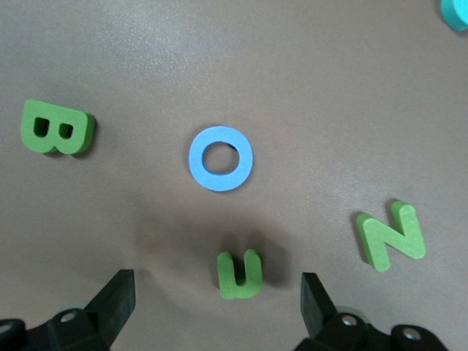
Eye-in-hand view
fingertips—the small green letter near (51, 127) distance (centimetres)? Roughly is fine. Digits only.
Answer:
12
